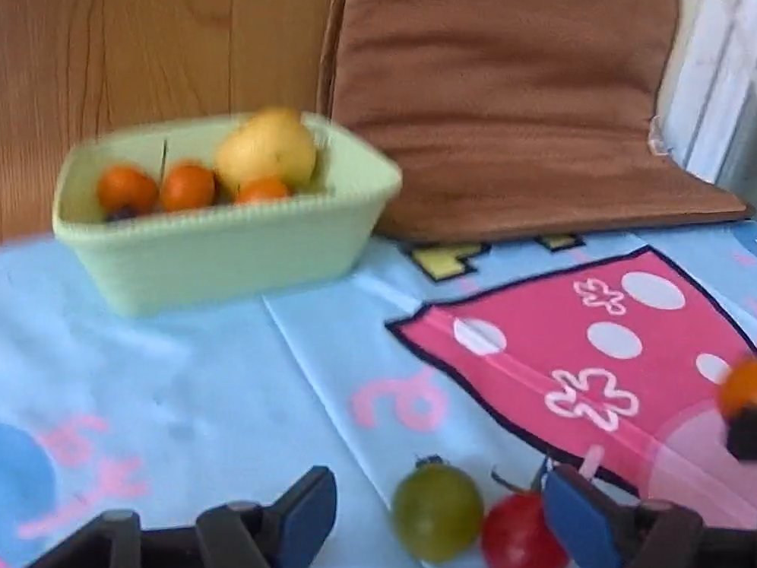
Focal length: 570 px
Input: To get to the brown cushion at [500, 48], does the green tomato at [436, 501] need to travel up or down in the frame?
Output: up
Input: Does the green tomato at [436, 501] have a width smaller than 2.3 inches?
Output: Yes
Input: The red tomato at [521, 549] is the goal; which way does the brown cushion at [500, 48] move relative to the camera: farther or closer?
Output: closer
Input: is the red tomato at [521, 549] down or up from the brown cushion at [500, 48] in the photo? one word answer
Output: down
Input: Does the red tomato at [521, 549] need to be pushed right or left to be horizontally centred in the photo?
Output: left
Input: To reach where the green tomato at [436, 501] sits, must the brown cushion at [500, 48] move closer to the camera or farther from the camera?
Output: closer
